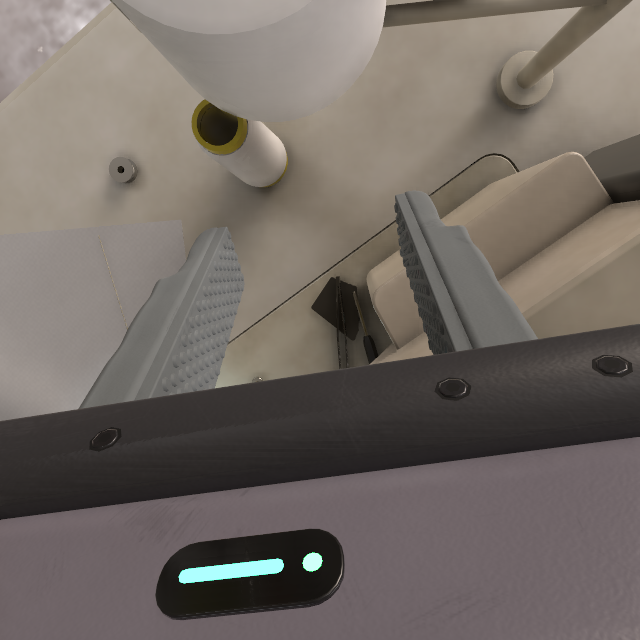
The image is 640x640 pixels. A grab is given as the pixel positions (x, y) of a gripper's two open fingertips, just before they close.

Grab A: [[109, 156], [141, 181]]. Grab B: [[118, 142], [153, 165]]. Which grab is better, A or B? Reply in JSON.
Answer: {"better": "A", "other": "slips"}

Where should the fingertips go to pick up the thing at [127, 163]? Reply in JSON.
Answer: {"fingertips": [[119, 195], [130, 146]]}

